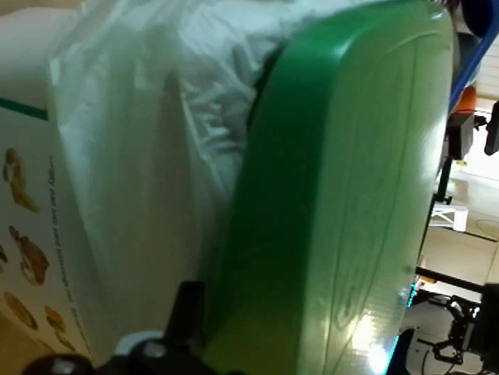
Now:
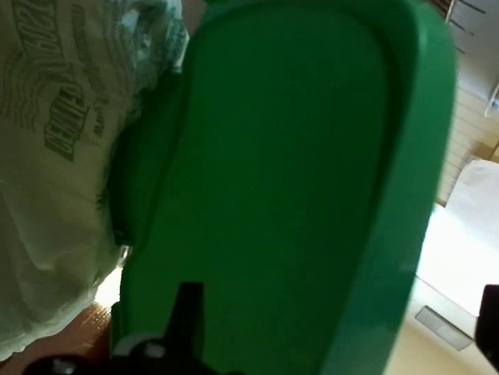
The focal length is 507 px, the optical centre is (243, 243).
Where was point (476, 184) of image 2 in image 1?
out of view
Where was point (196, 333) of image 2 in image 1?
on the gripper
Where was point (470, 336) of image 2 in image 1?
out of view
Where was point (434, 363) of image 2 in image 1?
out of view
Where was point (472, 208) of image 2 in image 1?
out of view
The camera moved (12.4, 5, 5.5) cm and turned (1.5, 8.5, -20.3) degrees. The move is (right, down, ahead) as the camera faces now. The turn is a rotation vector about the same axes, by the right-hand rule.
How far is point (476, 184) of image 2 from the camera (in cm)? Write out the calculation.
Match in image 1: out of view, so can't triangulate
Depth by eye ~ 248.8 cm
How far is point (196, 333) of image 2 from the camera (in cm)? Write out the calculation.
Match in image 1: it moves with the camera, so can't triangulate
Depth by eye ~ 13.3 cm
